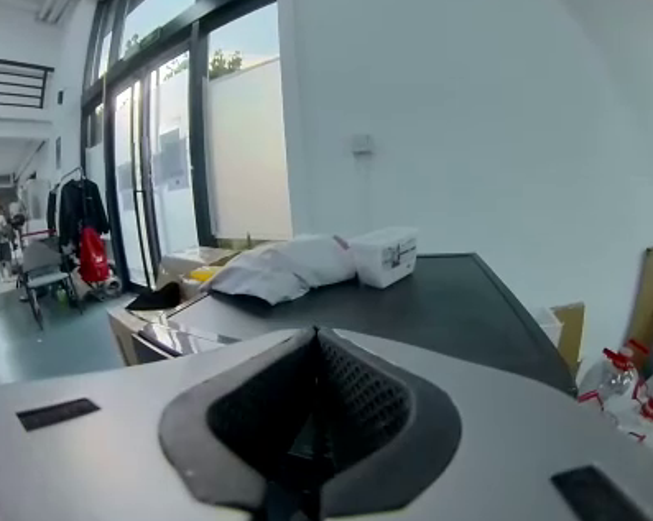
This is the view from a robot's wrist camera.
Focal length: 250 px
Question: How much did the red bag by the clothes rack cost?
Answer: I can't tell the red bag's price from a photo.

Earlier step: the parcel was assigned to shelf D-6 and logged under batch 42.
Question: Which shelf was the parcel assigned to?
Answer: The parcel was assigned to shelf D-6.

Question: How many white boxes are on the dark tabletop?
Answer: There is one white box on the dark tabletop.

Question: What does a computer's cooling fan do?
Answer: It moves air to carry heat away from the computer's parts.

Question: If I'm looking through this camera, how far away is the small white box seen at <385, 255>? Use a full sentence.
Answer: The small white box seen at <385, 255> has a depth from the camera of 0.44 meters.

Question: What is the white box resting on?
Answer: The white box is resting on a dark tabletop.

